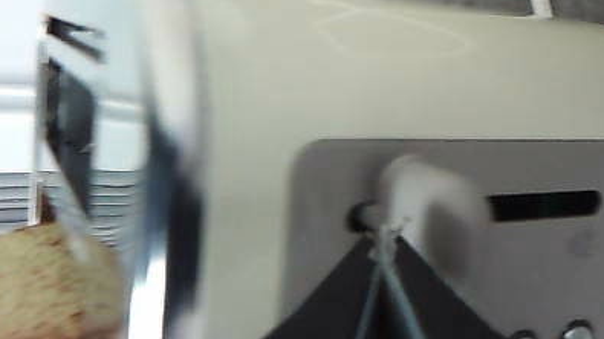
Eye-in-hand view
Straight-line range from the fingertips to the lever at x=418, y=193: 2.3 centimeters.
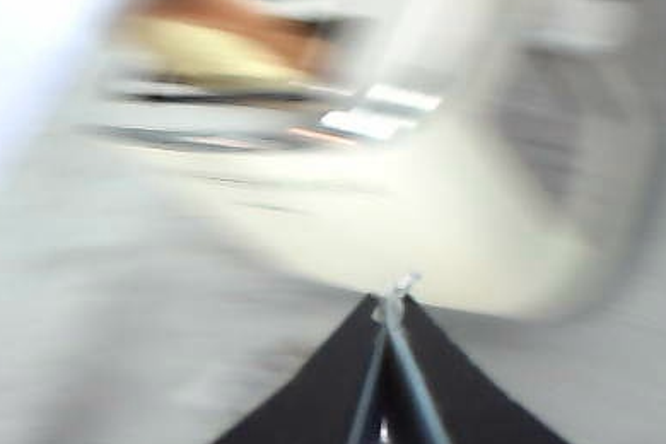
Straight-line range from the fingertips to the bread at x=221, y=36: 23.9 centimeters.
